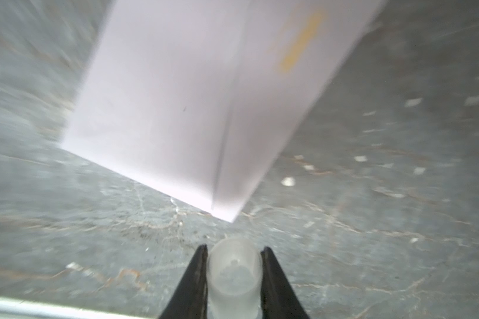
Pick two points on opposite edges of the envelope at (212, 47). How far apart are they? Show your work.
Real size ≈ 11.3 cm
Edges: (112, 2), (320, 95)
Size in pixels = √((320 - 112)² + (95 - 2)²) = 228 px
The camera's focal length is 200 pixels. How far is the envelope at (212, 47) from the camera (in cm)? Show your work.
Depth = focal length × real size / size in pixels = 200 × 11.3 / 228 = 9.9 cm
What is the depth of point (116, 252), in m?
0.138
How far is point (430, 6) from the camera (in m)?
0.112
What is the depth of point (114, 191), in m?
0.120
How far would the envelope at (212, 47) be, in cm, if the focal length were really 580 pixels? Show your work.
Depth = focal length × real size / size in pixels = 580 × 11.3 / 228 = 28.7 cm
